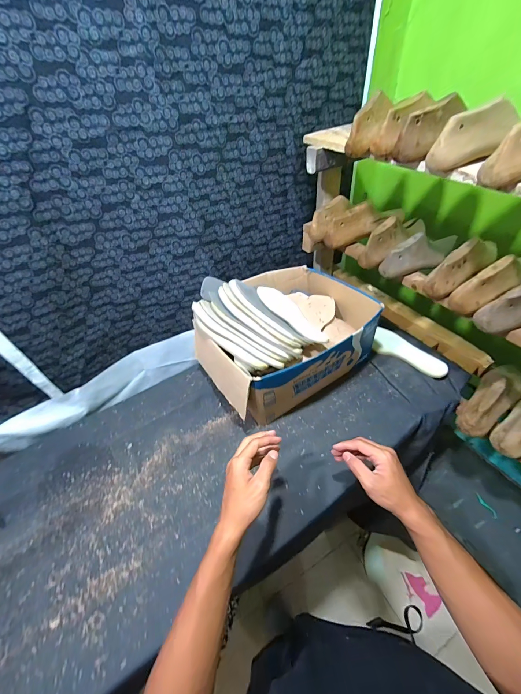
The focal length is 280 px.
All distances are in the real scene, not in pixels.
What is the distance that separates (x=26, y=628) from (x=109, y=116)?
0.870 metres

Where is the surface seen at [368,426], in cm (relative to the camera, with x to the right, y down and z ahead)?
(23.6, 17.3, 61.6)

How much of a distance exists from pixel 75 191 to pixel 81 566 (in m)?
0.695

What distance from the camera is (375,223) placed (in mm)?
708

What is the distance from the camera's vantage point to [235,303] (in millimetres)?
632

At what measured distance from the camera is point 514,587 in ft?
1.986

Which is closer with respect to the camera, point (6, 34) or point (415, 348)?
point (6, 34)

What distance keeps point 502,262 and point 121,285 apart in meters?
0.824

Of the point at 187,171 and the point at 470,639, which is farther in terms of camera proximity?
the point at 187,171

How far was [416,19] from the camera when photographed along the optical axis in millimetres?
689

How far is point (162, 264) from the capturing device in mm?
743

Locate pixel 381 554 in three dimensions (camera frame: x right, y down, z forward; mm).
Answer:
(475, 811, 1103)

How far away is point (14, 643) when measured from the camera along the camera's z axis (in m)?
0.423

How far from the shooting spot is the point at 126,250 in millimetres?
681

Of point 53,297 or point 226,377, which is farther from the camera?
point 53,297

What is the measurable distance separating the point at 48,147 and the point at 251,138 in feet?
1.392

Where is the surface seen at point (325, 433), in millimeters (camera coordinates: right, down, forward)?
(141, 187, 611)

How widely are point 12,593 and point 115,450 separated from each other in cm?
25.4

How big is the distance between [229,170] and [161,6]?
0.275m

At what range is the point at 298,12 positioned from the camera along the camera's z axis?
58.2 centimetres

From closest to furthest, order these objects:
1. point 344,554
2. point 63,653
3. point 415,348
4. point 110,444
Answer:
point 63,653 < point 110,444 < point 415,348 < point 344,554

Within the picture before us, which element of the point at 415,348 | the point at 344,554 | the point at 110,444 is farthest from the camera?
the point at 344,554

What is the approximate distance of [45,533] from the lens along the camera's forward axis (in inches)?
21.21
